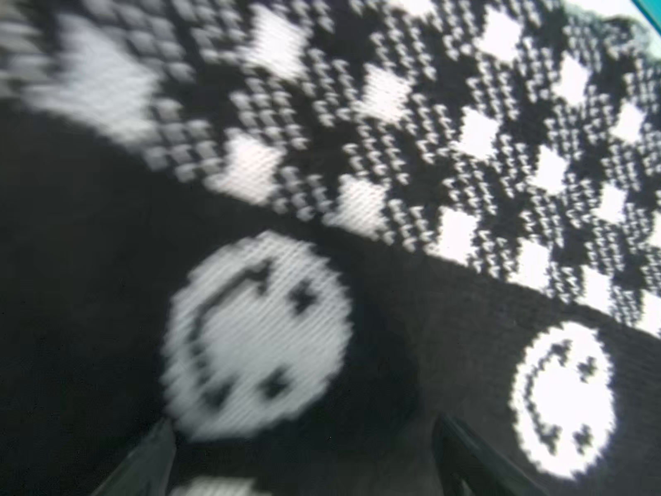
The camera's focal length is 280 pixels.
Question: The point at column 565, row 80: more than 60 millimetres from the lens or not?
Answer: Yes

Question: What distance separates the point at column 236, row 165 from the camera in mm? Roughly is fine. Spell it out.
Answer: Ninety millimetres

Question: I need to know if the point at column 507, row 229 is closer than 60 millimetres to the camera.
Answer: No

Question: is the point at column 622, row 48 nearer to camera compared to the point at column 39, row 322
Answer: No

